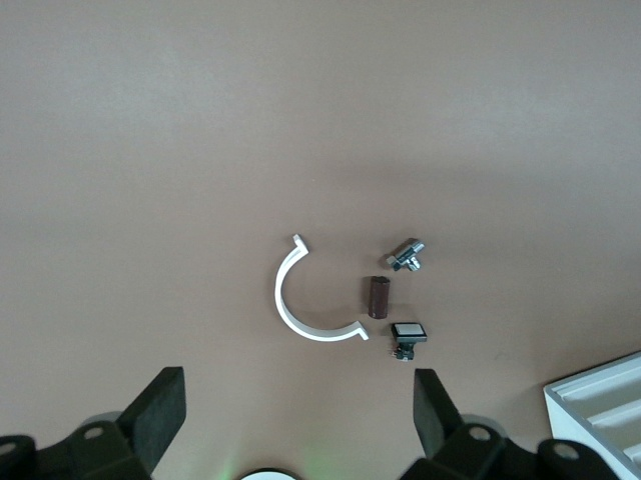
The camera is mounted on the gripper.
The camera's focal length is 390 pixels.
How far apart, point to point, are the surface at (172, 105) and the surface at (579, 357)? 784 millimeters.
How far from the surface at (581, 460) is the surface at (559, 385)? 715 millimeters.
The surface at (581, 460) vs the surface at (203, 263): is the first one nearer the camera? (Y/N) Y.
